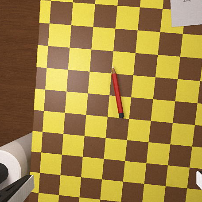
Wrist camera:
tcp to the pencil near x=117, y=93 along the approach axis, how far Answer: 26.2 cm
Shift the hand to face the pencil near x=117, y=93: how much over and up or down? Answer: Right 0.9 cm; up 5.1 cm
